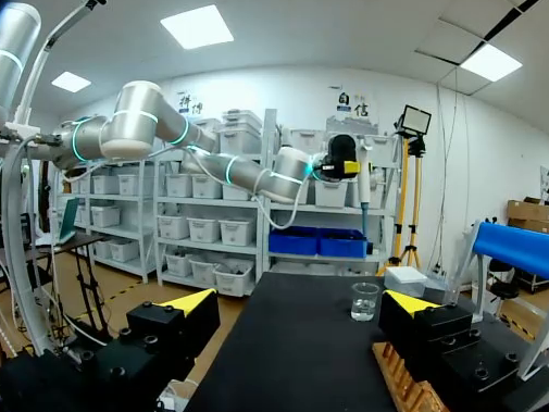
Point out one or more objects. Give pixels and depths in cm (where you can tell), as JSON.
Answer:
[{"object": "rack", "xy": [412, 392], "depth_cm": 19.8}, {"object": "beaker", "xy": [365, 302]}]

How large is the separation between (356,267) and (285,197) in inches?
72.27

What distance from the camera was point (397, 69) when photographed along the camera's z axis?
2085mm

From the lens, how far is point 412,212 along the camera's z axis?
2.225 metres

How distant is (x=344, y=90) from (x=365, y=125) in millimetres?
491

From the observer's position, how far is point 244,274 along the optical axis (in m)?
1.938

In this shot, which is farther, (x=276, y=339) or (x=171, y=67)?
(x=171, y=67)

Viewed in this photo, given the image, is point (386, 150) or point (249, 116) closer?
point (386, 150)

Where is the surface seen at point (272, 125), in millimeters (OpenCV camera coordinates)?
(-30, -707, 1939)

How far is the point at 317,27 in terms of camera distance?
1.658 meters

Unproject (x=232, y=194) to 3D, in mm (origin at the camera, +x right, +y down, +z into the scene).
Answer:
(-390, -110, 2081)

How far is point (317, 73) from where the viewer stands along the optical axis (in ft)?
7.782

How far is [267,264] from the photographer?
2.019m

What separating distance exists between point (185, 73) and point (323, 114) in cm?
199.5

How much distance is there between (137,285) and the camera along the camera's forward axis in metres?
2.108

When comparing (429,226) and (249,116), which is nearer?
(249,116)

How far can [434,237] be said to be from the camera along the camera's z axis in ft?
7.285

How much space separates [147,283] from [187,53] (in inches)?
105.11
